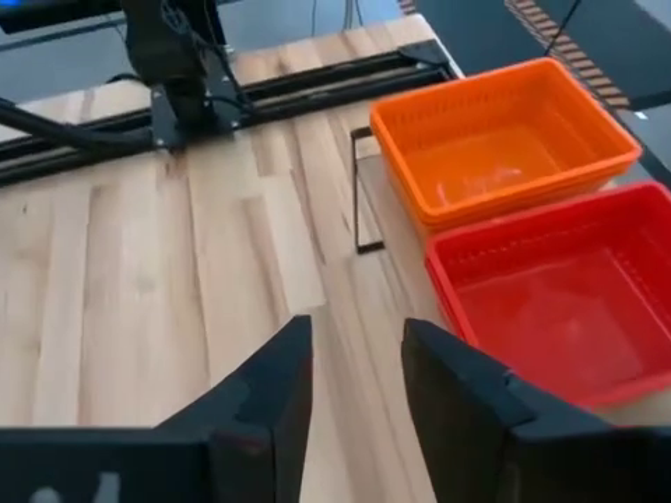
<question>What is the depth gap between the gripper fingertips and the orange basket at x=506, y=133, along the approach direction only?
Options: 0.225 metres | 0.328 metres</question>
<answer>0.328 metres</answer>
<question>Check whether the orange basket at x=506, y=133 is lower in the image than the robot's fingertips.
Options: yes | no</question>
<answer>no</answer>
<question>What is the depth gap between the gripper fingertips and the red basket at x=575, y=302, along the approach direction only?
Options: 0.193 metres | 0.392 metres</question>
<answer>0.193 metres</answer>
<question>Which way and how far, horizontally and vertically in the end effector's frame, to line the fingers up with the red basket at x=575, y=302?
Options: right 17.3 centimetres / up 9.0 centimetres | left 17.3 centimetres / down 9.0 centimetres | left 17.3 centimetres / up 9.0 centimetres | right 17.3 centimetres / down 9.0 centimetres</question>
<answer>right 17.3 centimetres / down 9.0 centimetres</answer>
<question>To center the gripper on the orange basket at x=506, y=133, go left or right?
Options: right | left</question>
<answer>right</answer>
